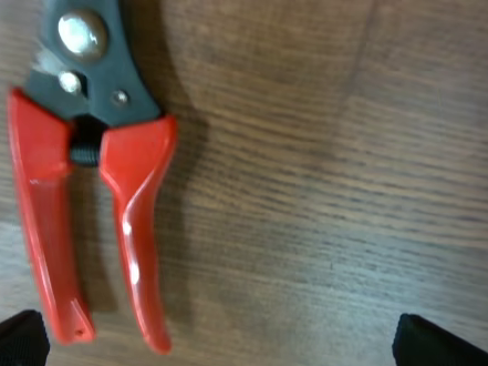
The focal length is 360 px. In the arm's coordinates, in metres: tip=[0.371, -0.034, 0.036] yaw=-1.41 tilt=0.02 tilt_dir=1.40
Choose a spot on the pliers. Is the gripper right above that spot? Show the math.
Pliers: pixel (83, 92)
Spot straight below the gripper: (224, 241)
Error right in the picture ≈ -0.042 m
Error up in the picture ≈ 0.055 m
Picture right, in the arm's axes = (cos(yaw), sin(yaw)) = (cos(-1.41), sin(-1.41)) = (0.160, -0.987)
Picture up, in the arm's axes = (-sin(yaw), cos(yaw)) = (0.987, 0.160)
Move = error right * picture right + error up * picture up = -0.042 * (0.160, -0.987) + 0.055 * (0.987, 0.160) = (0.048, 0.050) m
New position = tip + move = (0.371, -0.034) + (0.048, 0.050) = (0.419, 0.016) m
Length of the move = sqrt(0.048^2 + 0.050^2) = 0.069 m
Lined up (within 0.02 m)? 0.069 >= 0.02, so no
